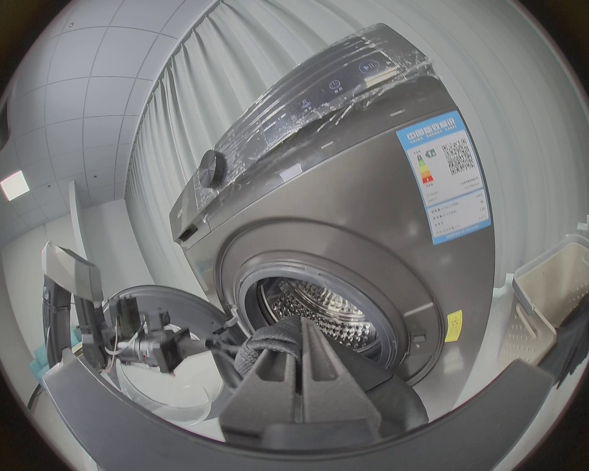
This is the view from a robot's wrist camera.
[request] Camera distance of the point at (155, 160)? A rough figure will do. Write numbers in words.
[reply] one hundred thirty-seven centimetres
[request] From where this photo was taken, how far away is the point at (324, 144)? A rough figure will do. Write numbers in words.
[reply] fifteen centimetres
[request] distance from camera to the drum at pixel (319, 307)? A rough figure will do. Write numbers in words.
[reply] fifty-nine centimetres
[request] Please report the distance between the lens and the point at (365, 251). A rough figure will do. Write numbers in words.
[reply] seventeen centimetres
